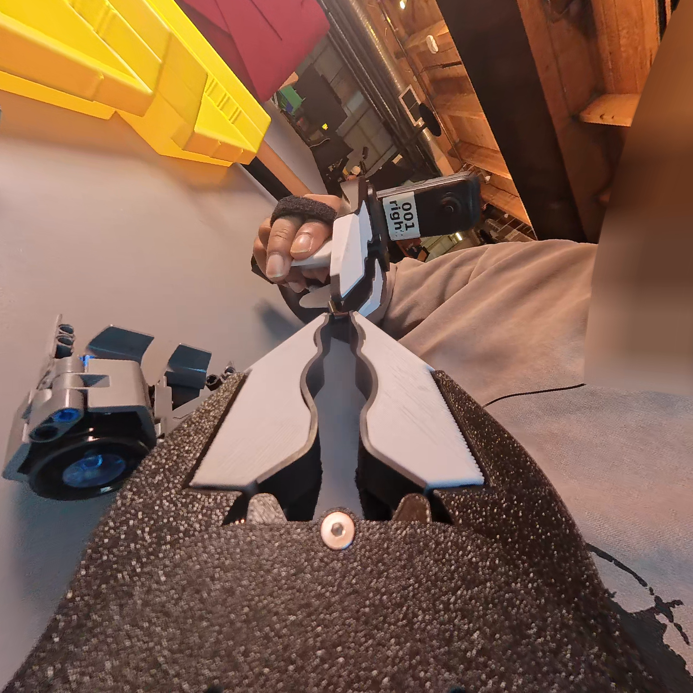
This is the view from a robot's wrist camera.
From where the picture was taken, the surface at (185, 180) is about 34.2 centimetres away.
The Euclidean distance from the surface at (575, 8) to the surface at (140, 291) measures 469.0 centimetres.
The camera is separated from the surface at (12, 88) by 20.7 centimetres.
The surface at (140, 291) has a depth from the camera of 19.3 centimetres.
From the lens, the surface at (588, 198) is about 390.2 centimetres away.
